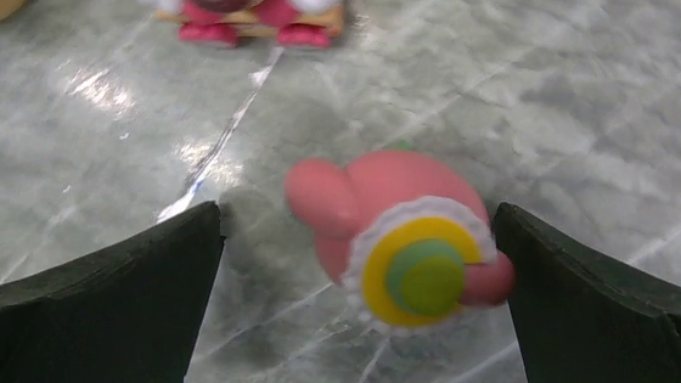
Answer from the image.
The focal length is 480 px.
**Is the target, the round pink yellow-topped toy at (x=398, y=225), left or right of where the fingers are?**
Right.

